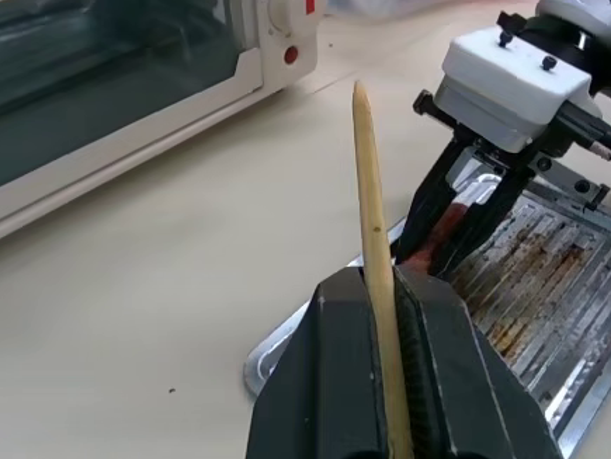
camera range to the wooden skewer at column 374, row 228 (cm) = 9.9
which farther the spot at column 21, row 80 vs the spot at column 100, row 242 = spot at column 100, row 242
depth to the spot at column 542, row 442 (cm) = 5.9
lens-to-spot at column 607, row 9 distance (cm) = 22.9
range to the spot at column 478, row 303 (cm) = 27.3
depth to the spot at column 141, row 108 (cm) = 32.1
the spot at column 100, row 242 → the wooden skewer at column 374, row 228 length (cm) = 26.4
